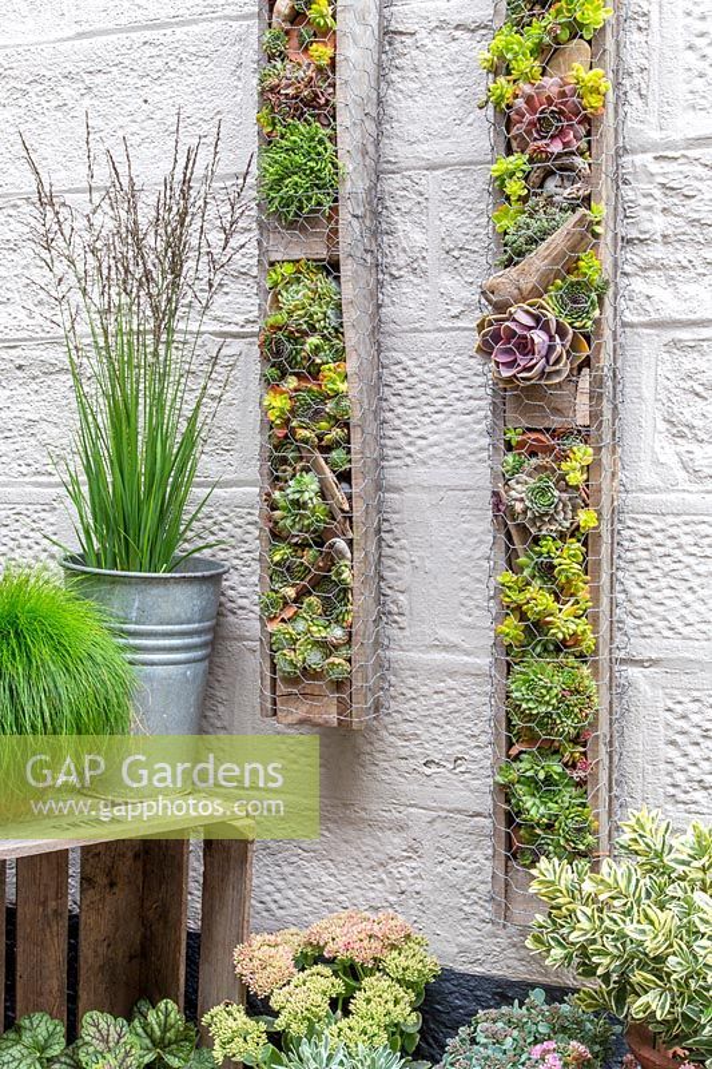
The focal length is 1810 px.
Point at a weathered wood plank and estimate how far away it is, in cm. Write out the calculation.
Pixel: (223, 918)
Endpoints: (199, 1020), (231, 839)
Size in the image = √((231 − 199)² + (1020 − 839)²) = 184 px
Actual size ≈ 20.9 cm
Distance from the camera = focal length × actual size ÷ size in the image = 1810 × 20.9 ÷ 184 = 205.6 cm
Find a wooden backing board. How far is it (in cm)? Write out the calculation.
Pixel: (600, 421)
Endpoints: (526, 922), (613, 27)
Size in the image = √((613 − 526)² + (922 − 27)²) = 899 px
Actual size ≈ 94.9 cm
Distance from the camera = focal length × actual size ÷ size in the image = 1810 × 94.9 ÷ 899 = 191.1 cm
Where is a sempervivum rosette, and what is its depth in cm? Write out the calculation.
Pixel: (529, 345)
Endpoints: (478, 338), (587, 354)
Size in the image = √((587 − 478)² + (354 − 338)²) = 110 px
Actual size ≈ 11.3 cm
Distance from the camera = focal length × actual size ÷ size in the image = 1810 × 11.3 ÷ 110 = 185.9 cm
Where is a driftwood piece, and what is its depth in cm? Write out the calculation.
Pixel: (541, 265)
Endpoints: (492, 305), (589, 225)
Size in the image = √((589 − 492)² + (305 − 225)²) = 126 px
Actual size ≈ 13.1 cm
Distance from the camera = focal length × actual size ÷ size in the image = 1810 × 13.1 ÷ 126 = 188.2 cm
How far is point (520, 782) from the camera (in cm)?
192.0
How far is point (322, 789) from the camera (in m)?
2.13
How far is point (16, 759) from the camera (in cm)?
185.7
